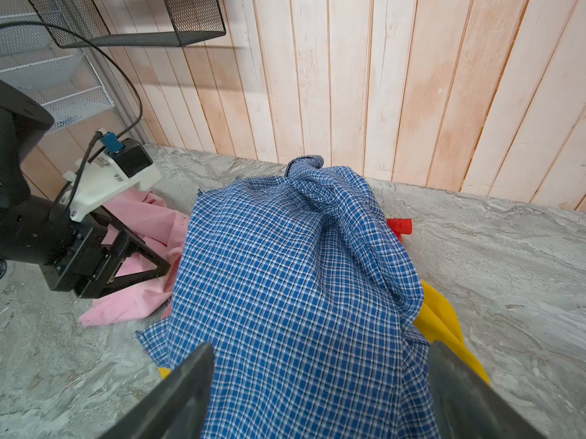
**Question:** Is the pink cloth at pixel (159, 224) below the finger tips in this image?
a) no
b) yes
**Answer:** a) no

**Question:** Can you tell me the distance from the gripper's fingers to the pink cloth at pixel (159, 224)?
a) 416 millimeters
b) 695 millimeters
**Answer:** a) 416 millimeters

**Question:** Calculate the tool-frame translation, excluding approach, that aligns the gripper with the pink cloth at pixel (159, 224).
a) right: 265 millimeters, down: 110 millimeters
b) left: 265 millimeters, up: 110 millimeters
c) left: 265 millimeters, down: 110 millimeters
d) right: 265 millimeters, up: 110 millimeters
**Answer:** c) left: 265 millimeters, down: 110 millimeters

